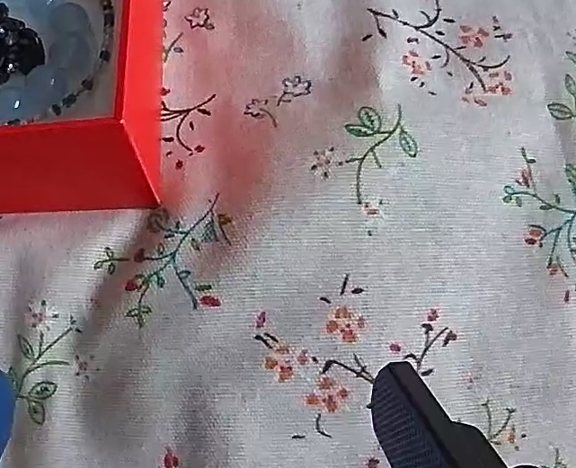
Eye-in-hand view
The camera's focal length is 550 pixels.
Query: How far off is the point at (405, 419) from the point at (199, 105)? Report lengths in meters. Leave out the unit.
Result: 0.121
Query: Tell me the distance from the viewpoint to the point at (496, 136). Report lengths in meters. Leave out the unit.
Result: 0.172
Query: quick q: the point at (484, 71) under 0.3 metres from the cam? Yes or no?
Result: yes
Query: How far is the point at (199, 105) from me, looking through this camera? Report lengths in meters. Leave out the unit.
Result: 0.177
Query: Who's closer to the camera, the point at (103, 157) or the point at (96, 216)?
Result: point at (103, 157)
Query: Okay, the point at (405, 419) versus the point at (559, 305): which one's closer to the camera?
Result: point at (405, 419)
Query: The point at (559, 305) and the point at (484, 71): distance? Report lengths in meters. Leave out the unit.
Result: 0.082
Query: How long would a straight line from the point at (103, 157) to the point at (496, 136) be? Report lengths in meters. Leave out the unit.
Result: 0.123
